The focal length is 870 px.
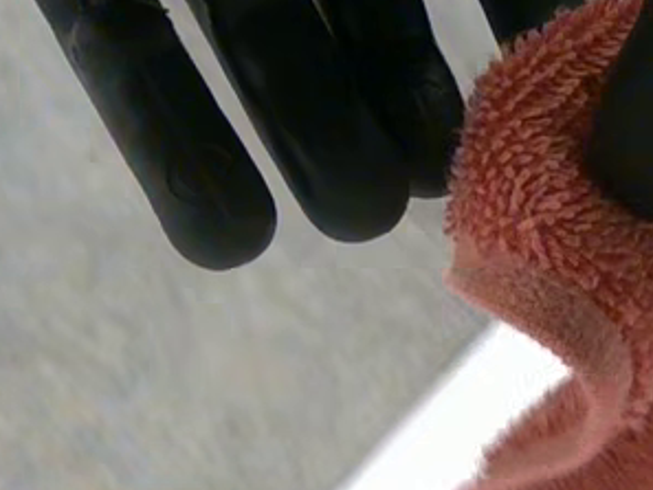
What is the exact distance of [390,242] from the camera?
71.0 centimetres

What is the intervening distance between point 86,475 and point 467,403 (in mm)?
287

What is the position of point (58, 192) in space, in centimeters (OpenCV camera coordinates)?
(-19.3, -3.9, 66.1)

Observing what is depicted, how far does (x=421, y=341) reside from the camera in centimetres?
71.7

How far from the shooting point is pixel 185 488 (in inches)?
26.86

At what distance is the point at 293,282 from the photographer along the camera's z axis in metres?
0.696

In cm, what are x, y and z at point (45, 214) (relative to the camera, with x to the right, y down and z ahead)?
(-20.2, -2.2, 66.0)

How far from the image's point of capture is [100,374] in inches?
26.35

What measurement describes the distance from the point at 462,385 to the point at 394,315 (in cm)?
8.3

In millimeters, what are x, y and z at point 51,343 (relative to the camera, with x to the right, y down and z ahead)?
(-198, 72, 662)

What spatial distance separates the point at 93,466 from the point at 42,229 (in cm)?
18.0

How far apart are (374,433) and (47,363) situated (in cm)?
25.6

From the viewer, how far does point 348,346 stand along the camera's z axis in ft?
2.314

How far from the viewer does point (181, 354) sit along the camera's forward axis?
680 mm

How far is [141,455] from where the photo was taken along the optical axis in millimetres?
676

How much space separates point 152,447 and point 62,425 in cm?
6.6

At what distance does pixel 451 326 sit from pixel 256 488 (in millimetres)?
204

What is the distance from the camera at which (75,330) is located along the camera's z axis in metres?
0.665
